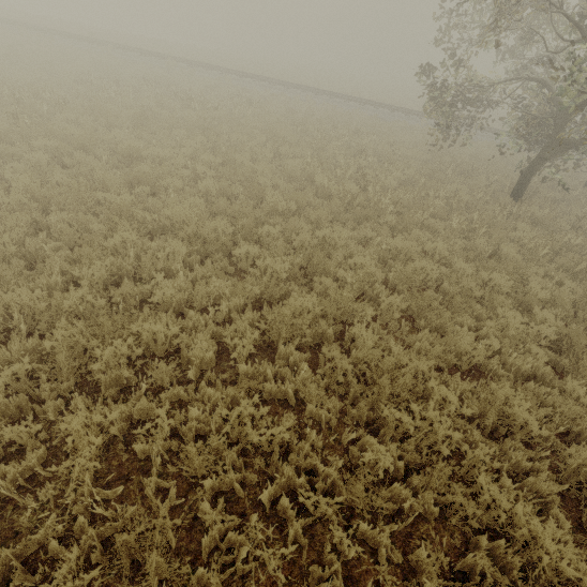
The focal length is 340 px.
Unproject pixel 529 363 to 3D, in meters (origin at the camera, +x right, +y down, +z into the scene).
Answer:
(3.81, 1.13, 5.35)

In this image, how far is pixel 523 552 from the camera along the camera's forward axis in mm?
3608

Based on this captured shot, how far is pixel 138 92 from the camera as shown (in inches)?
683

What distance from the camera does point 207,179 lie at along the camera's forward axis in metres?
8.91

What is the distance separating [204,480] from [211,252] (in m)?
4.45

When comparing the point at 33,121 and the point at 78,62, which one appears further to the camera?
the point at 78,62

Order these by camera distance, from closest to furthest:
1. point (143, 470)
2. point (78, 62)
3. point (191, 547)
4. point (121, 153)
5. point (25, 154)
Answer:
point (191, 547)
point (143, 470)
point (25, 154)
point (121, 153)
point (78, 62)

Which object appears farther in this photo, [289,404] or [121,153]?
[121,153]

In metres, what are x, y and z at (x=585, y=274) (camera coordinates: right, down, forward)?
(7.62, -0.49, 8.62)

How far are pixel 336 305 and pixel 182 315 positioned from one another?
8.63ft

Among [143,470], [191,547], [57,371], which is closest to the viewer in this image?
[191,547]

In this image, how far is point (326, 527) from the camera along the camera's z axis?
356cm

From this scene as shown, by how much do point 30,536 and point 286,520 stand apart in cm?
222

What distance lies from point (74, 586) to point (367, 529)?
102 inches

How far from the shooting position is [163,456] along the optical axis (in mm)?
3913

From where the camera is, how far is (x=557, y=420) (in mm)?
4669

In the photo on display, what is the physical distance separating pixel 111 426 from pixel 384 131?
2016 centimetres

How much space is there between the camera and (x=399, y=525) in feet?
11.9

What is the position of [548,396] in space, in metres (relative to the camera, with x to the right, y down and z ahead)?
(3.88, 1.57, 5.04)

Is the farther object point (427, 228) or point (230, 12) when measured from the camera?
point (230, 12)

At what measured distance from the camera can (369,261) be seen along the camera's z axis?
7.03 meters

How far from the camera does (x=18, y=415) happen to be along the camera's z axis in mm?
4023

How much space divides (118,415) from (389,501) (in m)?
3.16
